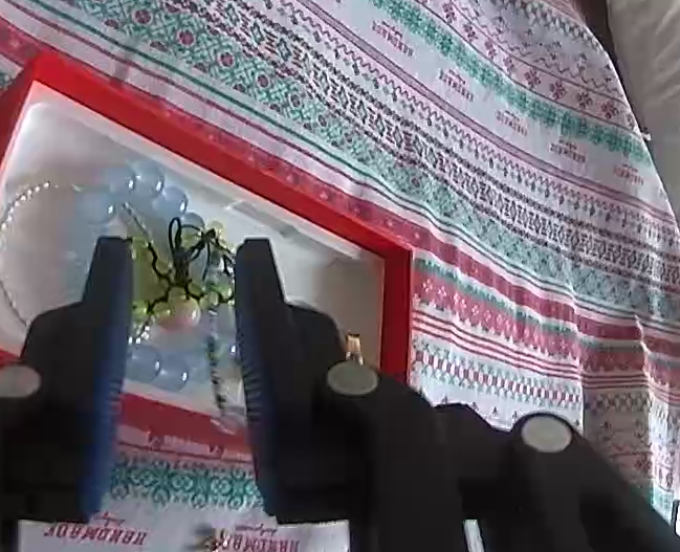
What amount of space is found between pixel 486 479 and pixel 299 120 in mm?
250

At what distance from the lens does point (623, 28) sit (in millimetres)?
762

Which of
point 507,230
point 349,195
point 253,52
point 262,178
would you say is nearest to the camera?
point 262,178

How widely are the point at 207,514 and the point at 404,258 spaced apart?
0.442 ft

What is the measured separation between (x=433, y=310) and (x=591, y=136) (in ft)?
0.883

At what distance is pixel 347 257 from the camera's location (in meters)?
0.275

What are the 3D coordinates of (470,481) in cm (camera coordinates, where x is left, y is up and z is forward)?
(-1.9, -2.8, 8.4)

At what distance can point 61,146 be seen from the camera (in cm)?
18.5

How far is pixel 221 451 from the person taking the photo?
0.255 m

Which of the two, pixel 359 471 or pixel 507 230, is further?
pixel 507 230

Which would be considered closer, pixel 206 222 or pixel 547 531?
pixel 547 531

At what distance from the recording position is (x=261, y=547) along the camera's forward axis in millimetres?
256

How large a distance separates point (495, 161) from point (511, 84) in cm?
7.1

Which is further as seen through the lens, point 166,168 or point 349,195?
point 349,195

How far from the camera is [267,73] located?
0.296 metres

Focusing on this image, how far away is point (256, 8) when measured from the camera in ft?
1.020

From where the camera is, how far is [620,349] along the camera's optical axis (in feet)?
1.810

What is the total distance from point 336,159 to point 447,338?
0.129 m

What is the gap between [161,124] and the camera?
0.203 m

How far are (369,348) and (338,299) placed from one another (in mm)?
25

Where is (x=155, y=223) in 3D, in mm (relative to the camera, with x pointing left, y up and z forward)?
(61, 17, 207)

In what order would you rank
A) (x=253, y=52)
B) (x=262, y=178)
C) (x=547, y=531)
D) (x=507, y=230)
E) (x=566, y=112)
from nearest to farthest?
(x=547, y=531) → (x=262, y=178) → (x=253, y=52) → (x=507, y=230) → (x=566, y=112)

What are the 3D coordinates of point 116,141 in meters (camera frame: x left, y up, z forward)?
(0.073, 0.043, 0.199)
